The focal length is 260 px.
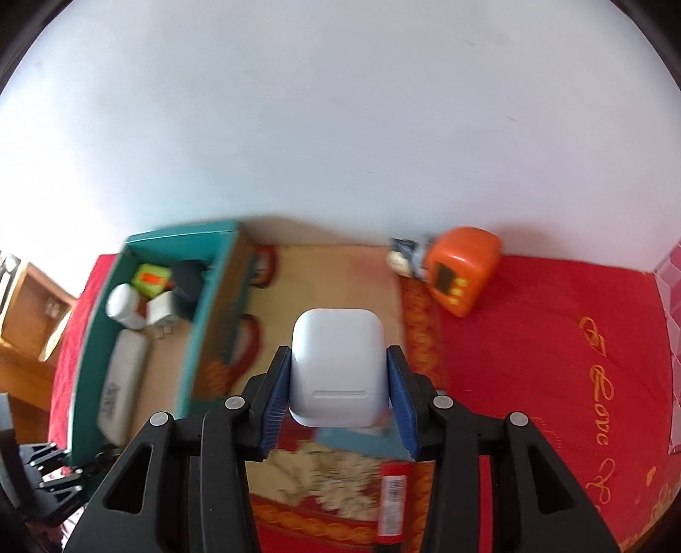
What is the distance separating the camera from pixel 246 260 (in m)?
0.245

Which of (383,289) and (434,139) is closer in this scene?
(434,139)

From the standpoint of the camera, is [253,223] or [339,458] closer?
[339,458]

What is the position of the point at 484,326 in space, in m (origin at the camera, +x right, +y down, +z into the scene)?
(0.124, 0.037, 0.195)

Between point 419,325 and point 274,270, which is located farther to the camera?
point 274,270

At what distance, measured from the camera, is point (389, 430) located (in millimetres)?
166

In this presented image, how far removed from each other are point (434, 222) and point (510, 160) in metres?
0.088

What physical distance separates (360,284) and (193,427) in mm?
188

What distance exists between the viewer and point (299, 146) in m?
0.169

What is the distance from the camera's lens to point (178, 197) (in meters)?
0.218

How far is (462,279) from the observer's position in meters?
0.175

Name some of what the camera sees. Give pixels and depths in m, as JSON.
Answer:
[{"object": "orange timer", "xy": [460, 276], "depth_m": 0.175}, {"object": "box", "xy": [213, 310], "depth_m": 0.199}, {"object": "red pen", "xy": [394, 497], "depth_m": 0.139}, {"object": "white earbud case", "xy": [338, 366], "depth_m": 0.101}]

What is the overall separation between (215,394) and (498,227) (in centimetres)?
28.6

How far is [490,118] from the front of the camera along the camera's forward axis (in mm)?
123

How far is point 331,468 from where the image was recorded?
0.159 meters

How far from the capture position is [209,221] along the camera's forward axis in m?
0.247

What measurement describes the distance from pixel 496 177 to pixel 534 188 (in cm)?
3.7

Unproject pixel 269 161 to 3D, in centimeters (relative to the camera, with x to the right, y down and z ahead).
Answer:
(-5.3, -9.3, 18.1)
